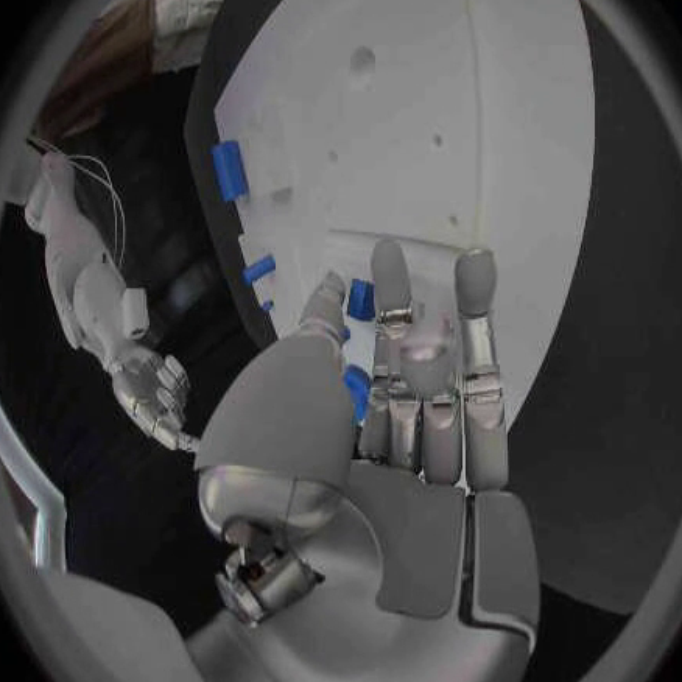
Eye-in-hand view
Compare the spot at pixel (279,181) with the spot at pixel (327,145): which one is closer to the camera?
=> the spot at pixel (327,145)
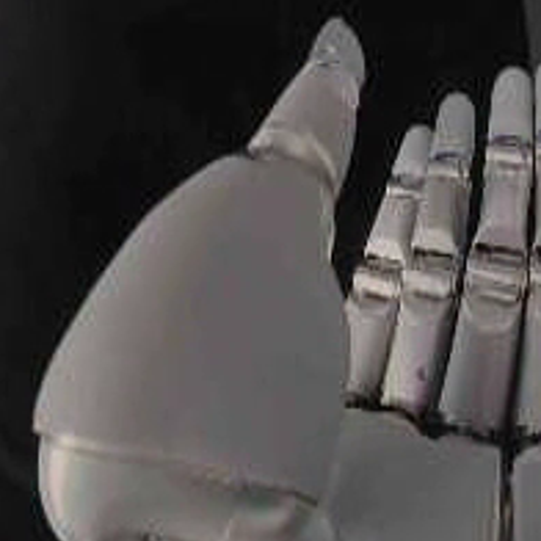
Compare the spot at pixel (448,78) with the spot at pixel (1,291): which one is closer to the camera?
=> the spot at pixel (448,78)
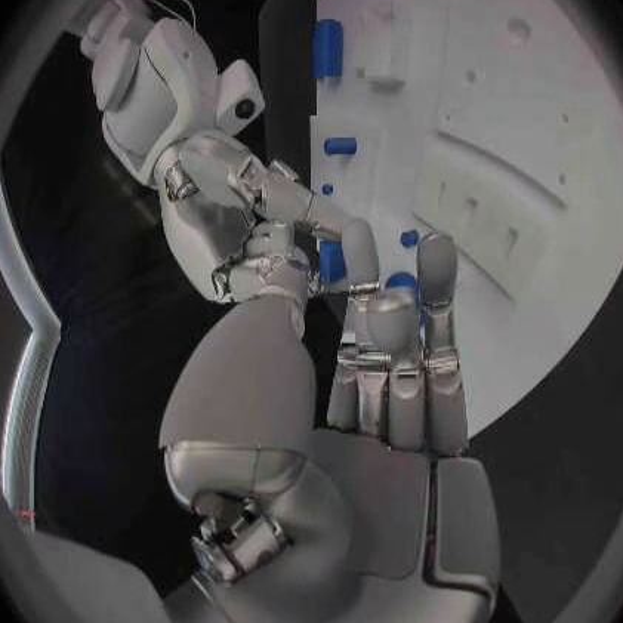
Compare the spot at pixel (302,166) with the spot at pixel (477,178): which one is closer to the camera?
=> the spot at pixel (477,178)
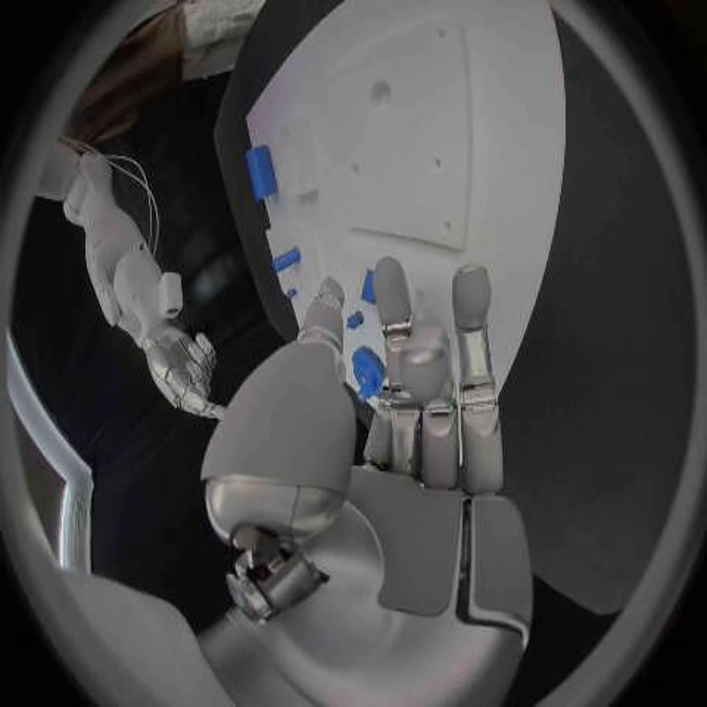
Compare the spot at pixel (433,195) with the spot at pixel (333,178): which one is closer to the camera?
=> the spot at pixel (433,195)
